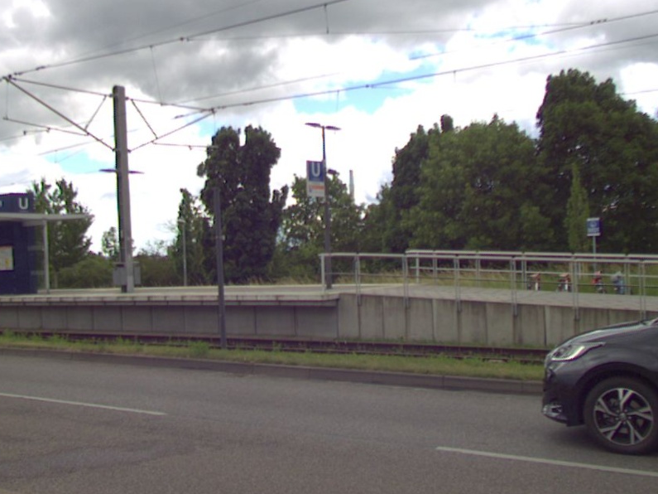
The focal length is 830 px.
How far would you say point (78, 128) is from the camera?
24.4 metres

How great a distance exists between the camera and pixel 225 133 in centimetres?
5351

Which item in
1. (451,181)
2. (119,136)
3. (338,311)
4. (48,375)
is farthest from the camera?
(451,181)

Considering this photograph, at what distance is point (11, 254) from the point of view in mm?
28361

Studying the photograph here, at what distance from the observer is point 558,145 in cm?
4069

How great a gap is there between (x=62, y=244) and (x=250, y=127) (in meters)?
14.2

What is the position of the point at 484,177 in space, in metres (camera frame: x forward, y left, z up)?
(40.75, -7.34, 3.21)

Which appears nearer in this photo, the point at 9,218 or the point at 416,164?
the point at 9,218

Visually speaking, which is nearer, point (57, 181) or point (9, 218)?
point (9, 218)

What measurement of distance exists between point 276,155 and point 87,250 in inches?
537

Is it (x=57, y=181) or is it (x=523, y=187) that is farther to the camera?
(x=57, y=181)

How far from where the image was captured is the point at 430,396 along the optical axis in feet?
31.9

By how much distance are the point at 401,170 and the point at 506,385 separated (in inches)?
1471

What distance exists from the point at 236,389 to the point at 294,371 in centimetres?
146

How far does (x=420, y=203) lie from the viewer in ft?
139

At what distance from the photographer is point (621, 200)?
128ft

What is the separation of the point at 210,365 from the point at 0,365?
391 cm

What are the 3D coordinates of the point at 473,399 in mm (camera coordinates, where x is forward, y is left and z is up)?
(9617, -1612, -1686)

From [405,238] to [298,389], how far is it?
3631 centimetres

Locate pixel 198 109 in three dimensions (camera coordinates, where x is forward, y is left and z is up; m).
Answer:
(28.67, 4.62, 4.66)

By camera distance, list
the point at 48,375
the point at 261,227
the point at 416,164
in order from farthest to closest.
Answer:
1. the point at 261,227
2. the point at 416,164
3. the point at 48,375

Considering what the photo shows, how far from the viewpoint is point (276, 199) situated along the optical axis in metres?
54.5

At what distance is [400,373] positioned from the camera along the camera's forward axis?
10910mm
